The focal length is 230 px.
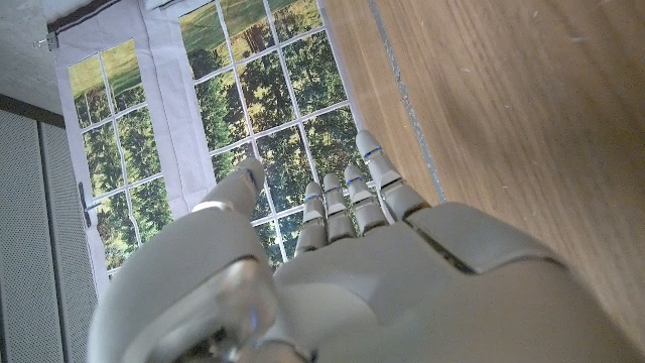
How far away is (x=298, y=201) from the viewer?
0.56m

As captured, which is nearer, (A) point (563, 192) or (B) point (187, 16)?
(A) point (563, 192)

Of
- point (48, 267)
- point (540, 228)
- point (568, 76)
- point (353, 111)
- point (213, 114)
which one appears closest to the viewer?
point (568, 76)

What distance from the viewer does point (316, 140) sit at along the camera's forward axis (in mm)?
567

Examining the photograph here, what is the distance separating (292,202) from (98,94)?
2.182ft

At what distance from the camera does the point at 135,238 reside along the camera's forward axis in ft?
2.05

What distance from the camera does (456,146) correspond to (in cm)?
20.5

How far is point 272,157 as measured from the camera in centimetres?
58.1

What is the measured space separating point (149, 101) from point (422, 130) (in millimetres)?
732

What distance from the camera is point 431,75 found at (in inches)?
8.38

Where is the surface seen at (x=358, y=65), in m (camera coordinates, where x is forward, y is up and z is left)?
(0.432, 0.214, -0.078)

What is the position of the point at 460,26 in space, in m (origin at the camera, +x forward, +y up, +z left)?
(0.162, 0.106, -0.103)

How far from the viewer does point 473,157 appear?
0.19 m

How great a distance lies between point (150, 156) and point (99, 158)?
0.17 m

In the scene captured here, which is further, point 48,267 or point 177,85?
point 48,267

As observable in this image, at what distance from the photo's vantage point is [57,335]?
1.05m

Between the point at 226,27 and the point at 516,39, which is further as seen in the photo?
the point at 226,27

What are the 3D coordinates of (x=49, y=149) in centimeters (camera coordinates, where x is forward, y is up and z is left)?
(120.3, 18.1, 142.4)

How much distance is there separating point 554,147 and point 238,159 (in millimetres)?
581

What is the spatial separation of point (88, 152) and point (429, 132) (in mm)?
901

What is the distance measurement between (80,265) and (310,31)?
157.5cm

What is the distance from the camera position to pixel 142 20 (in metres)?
0.66

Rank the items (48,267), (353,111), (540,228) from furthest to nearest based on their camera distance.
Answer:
1. (48,267)
2. (353,111)
3. (540,228)
